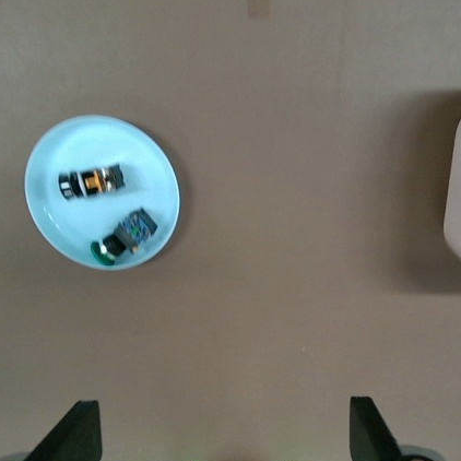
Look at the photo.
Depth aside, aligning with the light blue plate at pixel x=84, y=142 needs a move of 7.6 inches left and 6.1 inches up.
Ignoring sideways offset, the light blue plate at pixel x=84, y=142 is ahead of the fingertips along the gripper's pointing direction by 13.9 inches.
